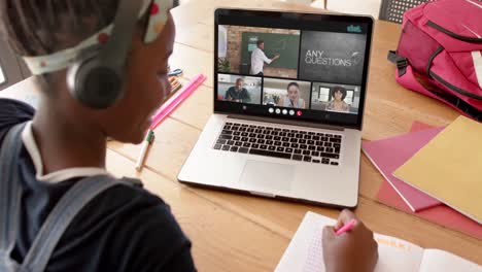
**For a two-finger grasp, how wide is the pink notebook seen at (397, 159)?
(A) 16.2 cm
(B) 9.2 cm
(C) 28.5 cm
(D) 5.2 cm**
A

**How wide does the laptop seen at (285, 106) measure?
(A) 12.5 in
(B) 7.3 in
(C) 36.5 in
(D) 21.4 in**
A

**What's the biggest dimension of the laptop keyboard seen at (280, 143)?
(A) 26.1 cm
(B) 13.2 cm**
A

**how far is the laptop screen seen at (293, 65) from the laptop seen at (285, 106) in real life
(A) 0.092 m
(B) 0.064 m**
A

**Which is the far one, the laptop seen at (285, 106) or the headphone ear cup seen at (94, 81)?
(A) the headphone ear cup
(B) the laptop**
B

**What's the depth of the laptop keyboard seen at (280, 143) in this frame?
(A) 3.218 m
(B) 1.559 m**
B

